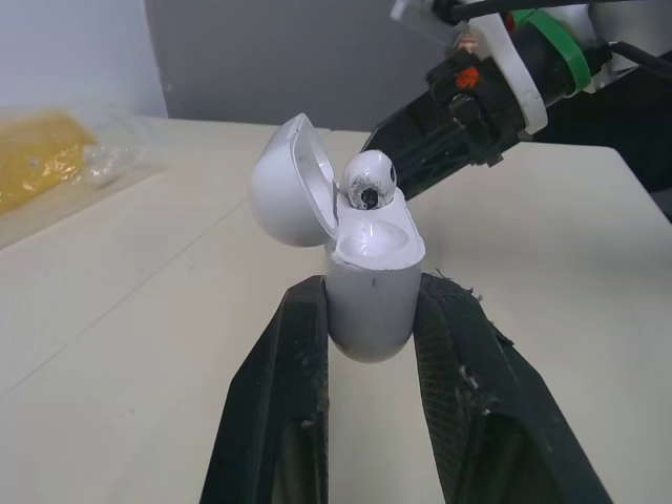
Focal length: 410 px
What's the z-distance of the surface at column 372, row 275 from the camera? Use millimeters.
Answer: 77mm, roughly.
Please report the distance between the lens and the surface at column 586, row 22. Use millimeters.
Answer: It's about 181mm away.
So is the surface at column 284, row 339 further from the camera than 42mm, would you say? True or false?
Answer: True.
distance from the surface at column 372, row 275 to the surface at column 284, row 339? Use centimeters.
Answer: Estimated: 2.0cm.
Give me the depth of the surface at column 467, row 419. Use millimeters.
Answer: The surface at column 467, row 419 sits about 61mm away.
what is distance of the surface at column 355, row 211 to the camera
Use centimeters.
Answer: 8.9cm from the camera.
